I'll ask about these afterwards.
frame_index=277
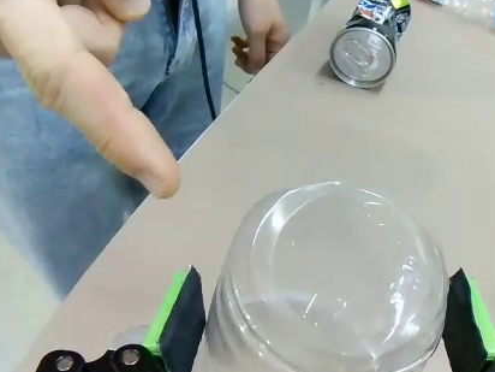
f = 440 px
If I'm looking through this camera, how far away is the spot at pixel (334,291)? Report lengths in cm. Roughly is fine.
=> 12 centimetres
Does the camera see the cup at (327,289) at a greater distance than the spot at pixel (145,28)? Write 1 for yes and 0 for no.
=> 0
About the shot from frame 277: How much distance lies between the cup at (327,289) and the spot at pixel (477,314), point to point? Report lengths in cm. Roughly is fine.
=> 4 centimetres
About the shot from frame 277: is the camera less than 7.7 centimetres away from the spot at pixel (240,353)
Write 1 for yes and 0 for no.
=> 0
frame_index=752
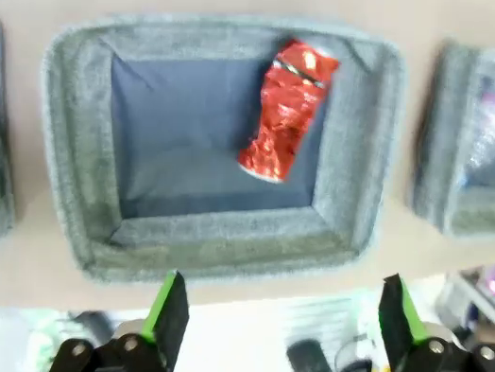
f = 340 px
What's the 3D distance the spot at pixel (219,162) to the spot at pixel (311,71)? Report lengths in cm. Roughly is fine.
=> 13 centimetres
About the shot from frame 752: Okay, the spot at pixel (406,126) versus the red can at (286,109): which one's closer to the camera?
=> the red can at (286,109)
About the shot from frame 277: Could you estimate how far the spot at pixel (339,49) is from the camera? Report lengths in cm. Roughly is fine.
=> 32 centimetres
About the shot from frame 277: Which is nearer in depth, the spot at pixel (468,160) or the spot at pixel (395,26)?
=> the spot at pixel (468,160)
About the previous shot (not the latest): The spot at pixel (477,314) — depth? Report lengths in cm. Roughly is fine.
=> 11 centimetres
